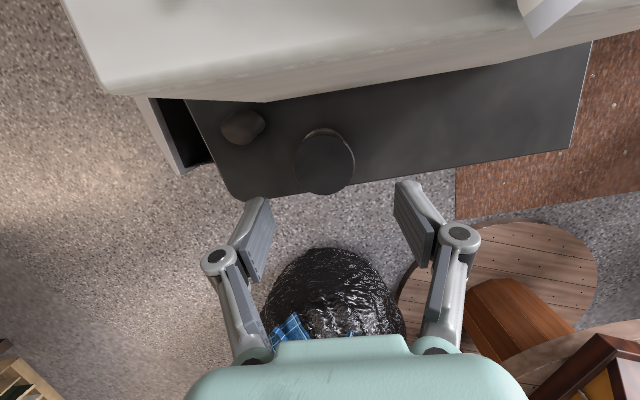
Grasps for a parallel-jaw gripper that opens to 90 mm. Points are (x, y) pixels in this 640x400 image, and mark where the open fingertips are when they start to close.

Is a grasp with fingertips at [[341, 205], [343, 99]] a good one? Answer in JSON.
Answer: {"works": true}

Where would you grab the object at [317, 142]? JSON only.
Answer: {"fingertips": [[284, 156], [364, 157]]}

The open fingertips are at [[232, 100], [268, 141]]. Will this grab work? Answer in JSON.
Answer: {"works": true}

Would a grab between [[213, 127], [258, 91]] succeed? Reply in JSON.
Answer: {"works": false, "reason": "slips"}

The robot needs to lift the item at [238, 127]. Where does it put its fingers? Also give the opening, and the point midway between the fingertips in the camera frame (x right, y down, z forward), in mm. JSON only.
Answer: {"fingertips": [[226, 102], [264, 147]], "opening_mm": 49, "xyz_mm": [-67, -67, 207]}

